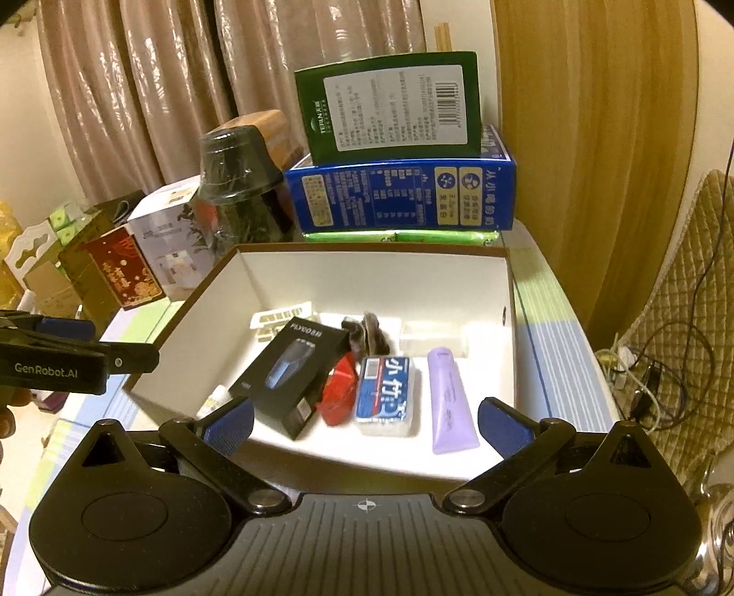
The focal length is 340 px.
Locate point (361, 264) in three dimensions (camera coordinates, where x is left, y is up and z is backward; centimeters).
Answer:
(0.5, 6.1, -39.1)

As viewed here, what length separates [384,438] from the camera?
323 millimetres

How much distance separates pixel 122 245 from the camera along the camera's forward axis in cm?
46.4

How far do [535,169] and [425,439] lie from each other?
0.505m

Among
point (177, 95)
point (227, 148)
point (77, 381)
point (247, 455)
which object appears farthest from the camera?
point (177, 95)

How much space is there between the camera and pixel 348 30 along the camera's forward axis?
0.920 metres

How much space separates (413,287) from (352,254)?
8.0 centimetres

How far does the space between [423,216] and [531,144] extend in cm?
29.9

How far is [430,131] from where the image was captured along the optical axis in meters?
0.330

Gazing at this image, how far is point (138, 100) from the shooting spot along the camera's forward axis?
1042 millimetres

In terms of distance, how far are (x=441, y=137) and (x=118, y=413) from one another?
1.807 feet

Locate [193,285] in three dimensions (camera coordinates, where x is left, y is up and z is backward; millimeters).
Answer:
(291, 54, -526)

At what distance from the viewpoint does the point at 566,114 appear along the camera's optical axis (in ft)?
1.457

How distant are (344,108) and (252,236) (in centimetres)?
21.1

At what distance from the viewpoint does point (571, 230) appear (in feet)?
1.975

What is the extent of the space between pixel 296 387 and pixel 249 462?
0.303 ft

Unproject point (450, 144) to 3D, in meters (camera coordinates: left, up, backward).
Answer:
(-0.093, 0.191, -0.335)

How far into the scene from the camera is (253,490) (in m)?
0.059

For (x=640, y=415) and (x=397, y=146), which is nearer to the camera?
(x=397, y=146)

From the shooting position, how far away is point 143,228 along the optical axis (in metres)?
0.446

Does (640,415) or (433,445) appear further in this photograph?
(640,415)

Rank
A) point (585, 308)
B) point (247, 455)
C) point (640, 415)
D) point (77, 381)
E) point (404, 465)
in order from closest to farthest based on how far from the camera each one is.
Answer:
point (77, 381) → point (247, 455) → point (404, 465) → point (640, 415) → point (585, 308)

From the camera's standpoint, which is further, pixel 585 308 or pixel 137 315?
pixel 585 308
